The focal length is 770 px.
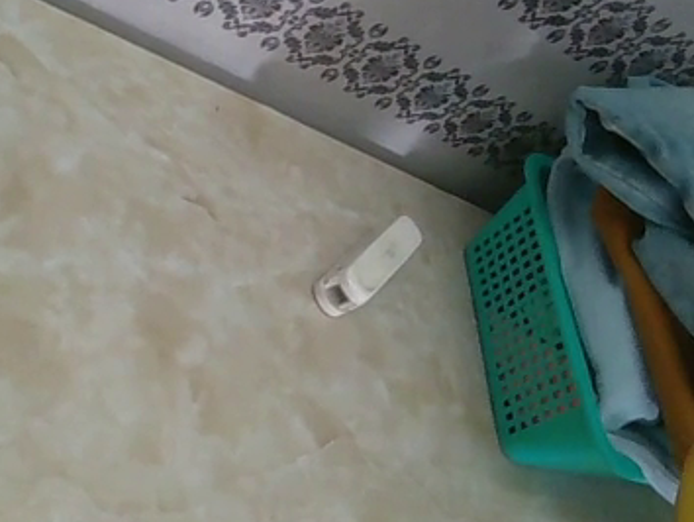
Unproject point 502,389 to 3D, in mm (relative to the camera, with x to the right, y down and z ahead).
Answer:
(122, 100, 629)

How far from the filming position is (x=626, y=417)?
0.544 metres

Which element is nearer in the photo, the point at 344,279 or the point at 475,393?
the point at 344,279

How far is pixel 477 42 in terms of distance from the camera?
1.941ft

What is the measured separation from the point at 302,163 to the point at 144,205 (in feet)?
0.526

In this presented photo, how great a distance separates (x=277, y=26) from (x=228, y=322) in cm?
22.2

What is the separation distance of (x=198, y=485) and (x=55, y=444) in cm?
8.5

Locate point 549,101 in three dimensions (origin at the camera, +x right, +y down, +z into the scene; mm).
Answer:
(173, -138, 665)

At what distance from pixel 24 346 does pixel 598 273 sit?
15.34 inches

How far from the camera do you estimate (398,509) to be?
0.527 m

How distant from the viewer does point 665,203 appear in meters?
0.529

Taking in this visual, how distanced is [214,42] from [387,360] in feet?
0.876

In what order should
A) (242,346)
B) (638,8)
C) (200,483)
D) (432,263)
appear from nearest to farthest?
(200,483) → (242,346) → (638,8) → (432,263)

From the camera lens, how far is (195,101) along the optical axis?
21.59 inches

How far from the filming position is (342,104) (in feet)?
2.093

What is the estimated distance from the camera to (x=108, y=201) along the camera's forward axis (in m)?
0.463

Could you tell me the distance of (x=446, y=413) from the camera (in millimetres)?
601

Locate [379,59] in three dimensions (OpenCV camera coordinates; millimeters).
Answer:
(25, -157, 596)

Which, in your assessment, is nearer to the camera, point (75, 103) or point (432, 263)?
point (75, 103)

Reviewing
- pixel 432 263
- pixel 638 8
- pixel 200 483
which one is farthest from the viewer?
pixel 432 263

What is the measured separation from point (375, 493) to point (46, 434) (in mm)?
225

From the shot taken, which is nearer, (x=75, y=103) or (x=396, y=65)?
(x=75, y=103)

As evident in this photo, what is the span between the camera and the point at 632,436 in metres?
0.551
